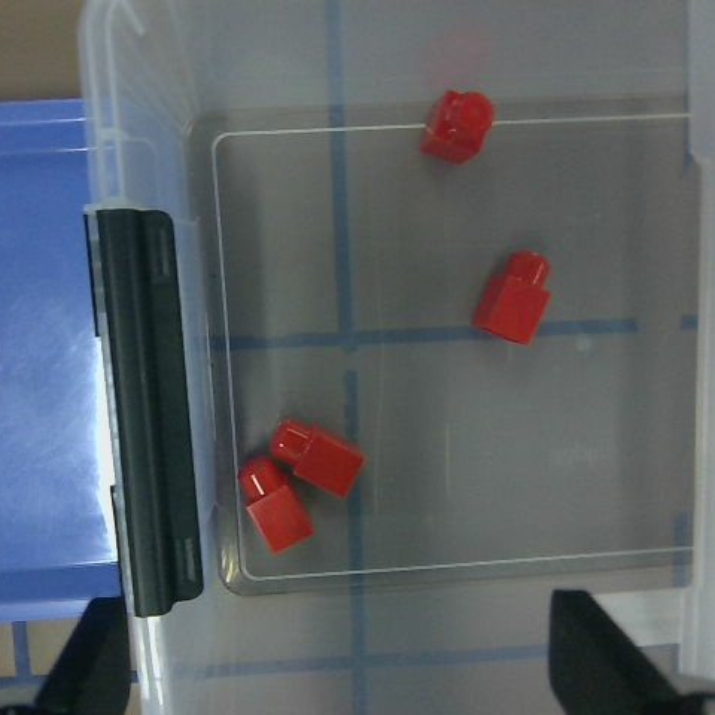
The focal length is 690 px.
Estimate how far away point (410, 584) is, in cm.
48.6
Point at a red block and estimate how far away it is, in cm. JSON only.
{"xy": [325, 461], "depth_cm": 43.4}
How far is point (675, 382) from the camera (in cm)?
47.7
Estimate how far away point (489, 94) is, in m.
0.446
